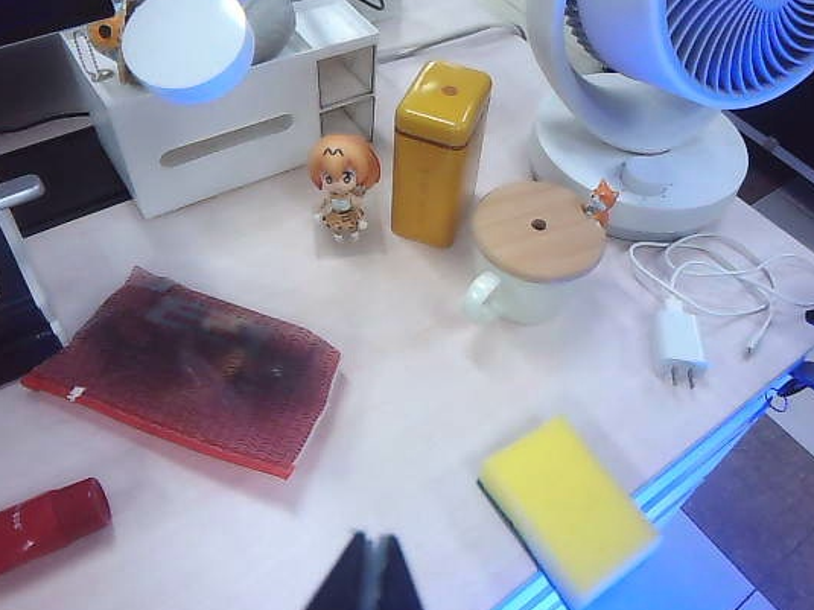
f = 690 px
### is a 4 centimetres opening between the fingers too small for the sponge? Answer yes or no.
Yes.

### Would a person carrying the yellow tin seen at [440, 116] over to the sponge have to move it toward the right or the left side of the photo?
Right.

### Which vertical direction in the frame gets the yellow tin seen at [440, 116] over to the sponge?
Down.

